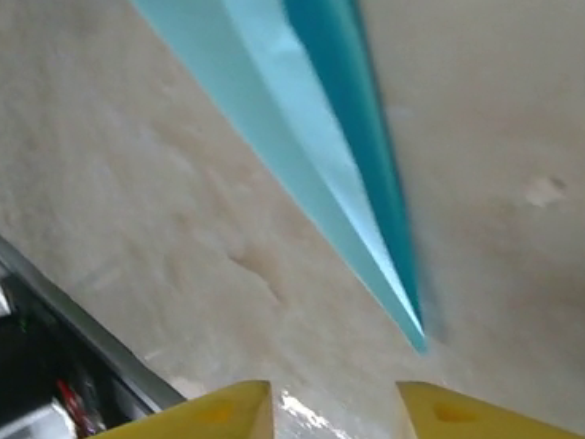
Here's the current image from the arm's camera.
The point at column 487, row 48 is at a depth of 9 cm.
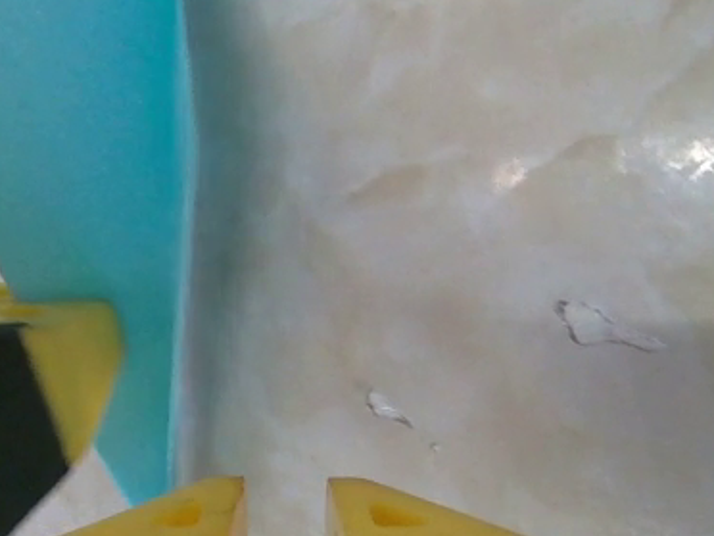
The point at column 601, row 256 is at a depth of 13 cm.
